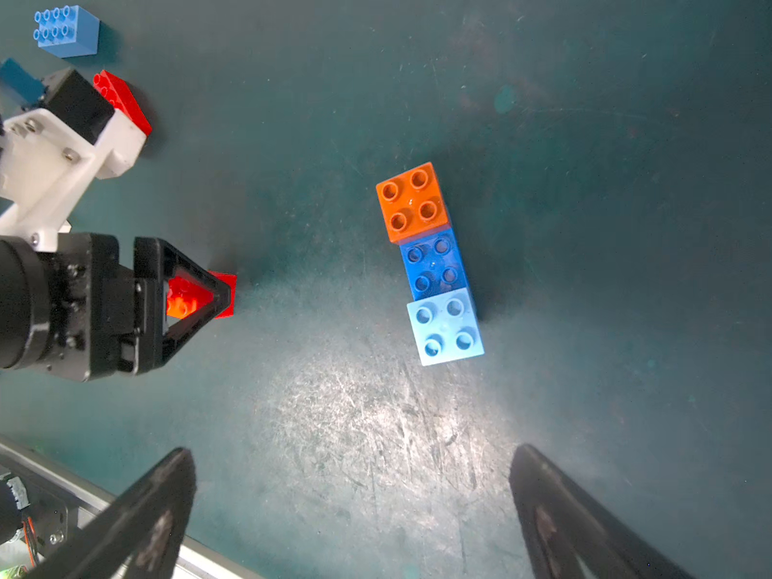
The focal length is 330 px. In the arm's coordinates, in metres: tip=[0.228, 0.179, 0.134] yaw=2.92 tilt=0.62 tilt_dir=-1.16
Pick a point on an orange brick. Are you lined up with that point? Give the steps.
Orange brick: at (413, 208)
Where the gripper would land, going straight down: (418, 375)
Offset right in the image: about 0.005 m
Offset up in the image: about 0.091 m
Image right, in the arm's axes = (cos(yaw), sin(yaw)) = (cos(2.92), sin(2.92)) = (-0.976, 0.220)
Image up, in the arm's axes = (-sin(yaw), cos(yaw)) = (-0.220, -0.976)
Move = offset right * image right + offset up * image up = 0.005 * (-0.976, 0.220) + 0.091 * (-0.220, -0.976) = (-0.025, -0.088) m
New position = tip + move = (0.228, 0.179) + (-0.025, -0.088) = (0.203, 0.091) m
Length of the move = sqrt((-0.025)^2 + (-0.088)^2) = 0.091 m
Lined up (within 0.02 m)? 0.091 >= 0.02, so no
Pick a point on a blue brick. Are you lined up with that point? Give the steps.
Blue brick: at (65, 33)
Where the gripper would land, going straight down: (418, 375)
Offset right in the image: about -0.332 m
Offset up in the image: about 0.286 m
Image right, in the arm's axes = (cos(yaw), sin(yaw)) = (cos(2.92), sin(2.92)) = (-0.976, 0.220)
Image up, in the arm's axes = (-sin(yaw), cos(yaw)) = (-0.220, -0.976)
Move = offset right * image right + offset up * image up = -0.332 * (-0.976, 0.220) + 0.286 * (-0.220, -0.976) = (0.261, -0.352) m
New position = tip + move = (0.228, 0.179) + (0.261, -0.352) = (0.489, -0.173) m
Length of the move = sqrt(0.261^2 + (-0.352)^2) = 0.438 m
Lined up (within 0.02 m)? 0.438 >= 0.02, so no
